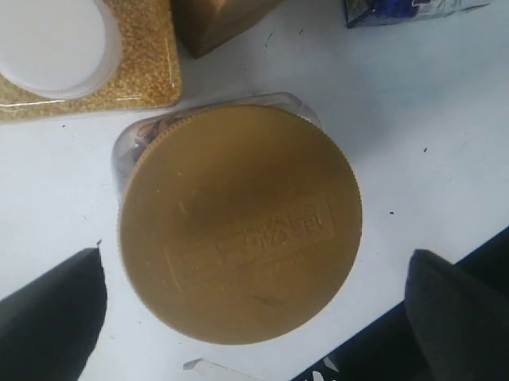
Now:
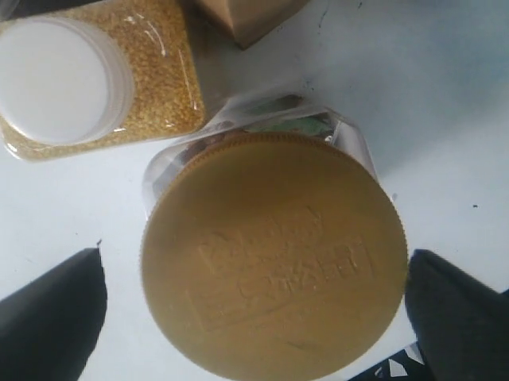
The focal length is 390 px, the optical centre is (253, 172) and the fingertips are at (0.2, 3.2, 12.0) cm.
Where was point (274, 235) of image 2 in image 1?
[250, 192]
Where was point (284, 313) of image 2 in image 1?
[255, 269]
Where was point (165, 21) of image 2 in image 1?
[153, 0]
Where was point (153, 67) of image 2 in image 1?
[137, 39]
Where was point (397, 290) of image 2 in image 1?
[353, 246]
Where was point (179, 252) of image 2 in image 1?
[160, 208]
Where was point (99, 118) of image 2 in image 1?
[95, 68]
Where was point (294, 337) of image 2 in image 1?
[263, 293]
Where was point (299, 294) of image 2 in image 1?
[270, 249]
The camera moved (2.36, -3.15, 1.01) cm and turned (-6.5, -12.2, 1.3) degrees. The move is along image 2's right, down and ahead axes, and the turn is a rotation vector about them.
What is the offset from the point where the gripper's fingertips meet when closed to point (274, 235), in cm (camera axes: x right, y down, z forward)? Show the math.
Same point in image 1: (250, 192)
Lens distortion: small
Corrected for the turn = (250, 192) rotated by (6.5, 12.2, -1.3) degrees = (334, 147)
Disparity in y = 147 - 235 = -88 px
Pixels from centre = 147 - 172 = -25 px
Depth = (focal length × move down - pixels from centre × move ahead) / disparity = (390 × (-3.15) - (-25) × 1.01) / (-88) = (-1228.5 - (-25.25)) / (-88) = -1203.25 / (-88) = 13.7 cm
Right of the camera = (x - centre x) × depth / focal length = (274 - 253) × 13.7 / 390 = 0.7 cm
Down from the camera = (y - centre y) × depth / focal length = (235 - 172) × 13.7 / 390 = 2.2 cm
Offset = (right, down, depth) - fingertips = (0.7, 2.2, 13.7) - (0.2, 3.2, 12.0) = (0.5, -1.0, 1.7) cm
Between the fingers? no
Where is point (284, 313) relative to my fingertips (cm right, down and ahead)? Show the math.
Same point in image 1: (255, 269)
Lens distortion: small
Corrected for the turn = (255, 269) rotated by (6.5, 12.2, -1.3) degrees = (340, 224)
Disparity in y = 224 - 313 = -89 px
Pixels from centre = 224 - 172 = 52 px
Depth = (focal length × move down - pixels from centre × move ahead) / disparity = (390 × (-3.15) - 52 × 1.01) / (-89) = (-1228.5 - 52.52) / (-89) = -1281.02 / (-89) = 14.4 cm
Right of the camera = (x - centre x) × depth / focal length = (284 - 253) × 14.4 / 390 = 1.1 cm
Down from the camera = (y - centre y) × depth / focal length = (313 - 172) × 14.4 / 390 = 5.2 cm
Offset = (right, down, depth) - fingertips = (1.1, 5.2, 14.4) - (0.2, 3.2, 12.0) = (0.9, 2.0, 2.4) cm
Between the fingers? no
